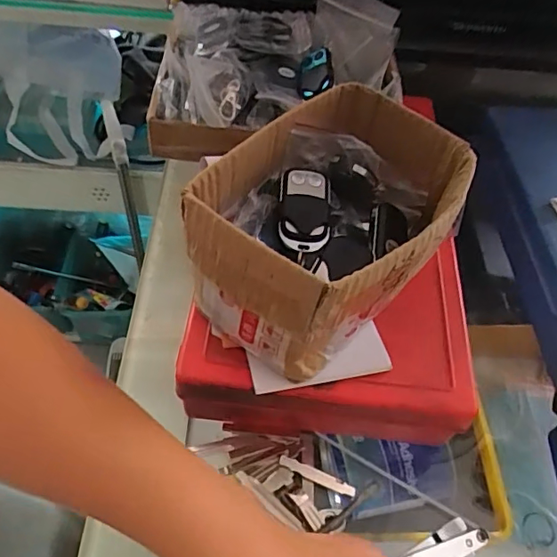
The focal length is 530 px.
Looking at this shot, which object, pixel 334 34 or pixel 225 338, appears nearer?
pixel 225 338

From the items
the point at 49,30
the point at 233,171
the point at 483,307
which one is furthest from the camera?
the point at 49,30

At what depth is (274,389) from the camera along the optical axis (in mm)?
304

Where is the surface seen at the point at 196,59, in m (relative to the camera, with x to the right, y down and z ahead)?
(-0.061, -0.163, 0.392)

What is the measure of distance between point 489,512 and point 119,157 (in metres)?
0.70

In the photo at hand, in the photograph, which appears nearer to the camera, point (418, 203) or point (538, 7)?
point (418, 203)

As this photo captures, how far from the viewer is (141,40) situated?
1.04 metres

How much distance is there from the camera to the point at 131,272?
1176 millimetres

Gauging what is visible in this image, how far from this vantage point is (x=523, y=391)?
67.8cm

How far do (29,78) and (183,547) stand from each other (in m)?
0.88

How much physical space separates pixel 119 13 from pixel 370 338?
58.6 centimetres

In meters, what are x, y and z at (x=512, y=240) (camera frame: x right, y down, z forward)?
(0.293, -0.047, 0.661)

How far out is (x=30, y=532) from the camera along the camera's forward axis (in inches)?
20.65

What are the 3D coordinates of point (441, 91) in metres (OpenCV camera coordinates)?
(0.192, -0.220, 0.619)

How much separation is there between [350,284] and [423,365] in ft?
0.39

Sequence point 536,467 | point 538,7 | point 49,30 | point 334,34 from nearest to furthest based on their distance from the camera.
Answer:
point 334,34
point 538,7
point 536,467
point 49,30

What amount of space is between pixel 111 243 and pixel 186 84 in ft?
2.67

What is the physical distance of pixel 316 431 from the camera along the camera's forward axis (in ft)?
1.15

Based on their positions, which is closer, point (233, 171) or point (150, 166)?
point (233, 171)

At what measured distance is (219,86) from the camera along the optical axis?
39.0 cm

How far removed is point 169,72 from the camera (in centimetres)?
41.5

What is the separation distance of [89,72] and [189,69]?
1.875 ft

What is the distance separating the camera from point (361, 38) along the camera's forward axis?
1.354 feet
